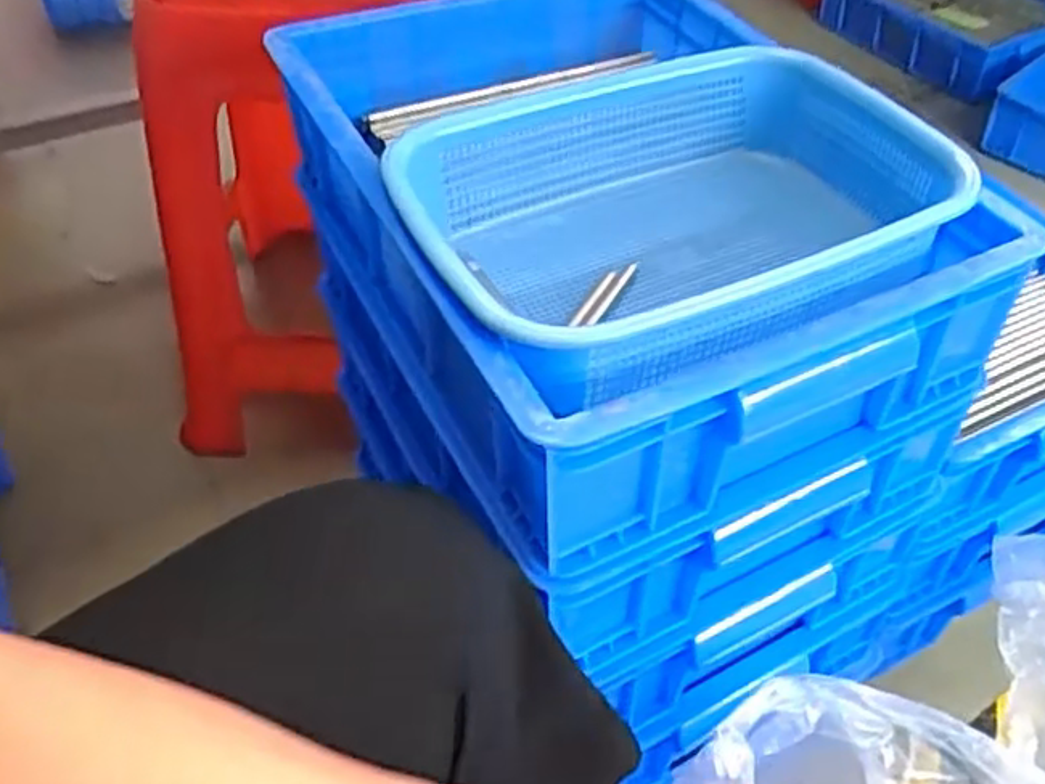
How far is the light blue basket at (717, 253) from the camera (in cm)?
52.2
